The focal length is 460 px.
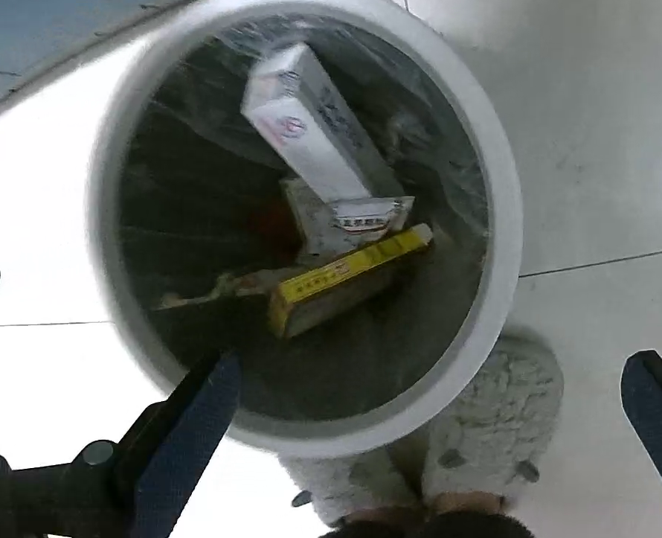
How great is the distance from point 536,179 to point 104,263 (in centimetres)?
38.1

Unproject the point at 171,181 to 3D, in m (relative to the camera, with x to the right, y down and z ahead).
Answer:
(-0.113, -0.057, 0.302)

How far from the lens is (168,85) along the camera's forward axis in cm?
24.5

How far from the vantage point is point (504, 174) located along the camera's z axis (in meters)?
0.173

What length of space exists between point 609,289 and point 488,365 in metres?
0.150

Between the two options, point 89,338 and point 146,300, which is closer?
point 146,300

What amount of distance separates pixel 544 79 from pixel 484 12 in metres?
0.091

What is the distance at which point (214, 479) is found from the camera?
23.68 inches

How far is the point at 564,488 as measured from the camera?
466 millimetres

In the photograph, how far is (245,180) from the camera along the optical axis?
364 millimetres

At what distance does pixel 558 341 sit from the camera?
1.428 ft

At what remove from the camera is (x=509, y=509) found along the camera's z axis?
450mm

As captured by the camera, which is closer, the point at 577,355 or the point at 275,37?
the point at 275,37

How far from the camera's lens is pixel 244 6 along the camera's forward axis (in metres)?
0.200

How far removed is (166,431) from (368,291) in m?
0.288

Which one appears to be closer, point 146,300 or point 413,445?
point 146,300

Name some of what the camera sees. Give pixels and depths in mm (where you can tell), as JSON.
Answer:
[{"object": "white bin", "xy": [493, 194], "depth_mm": 178}, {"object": "white sachet", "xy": [370, 218]}, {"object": "white carton", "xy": [315, 123], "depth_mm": 250}, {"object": "yellow box", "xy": [352, 280], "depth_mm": 342}]

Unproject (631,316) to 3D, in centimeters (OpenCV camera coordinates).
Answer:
(31.1, 5.8, 40.5)
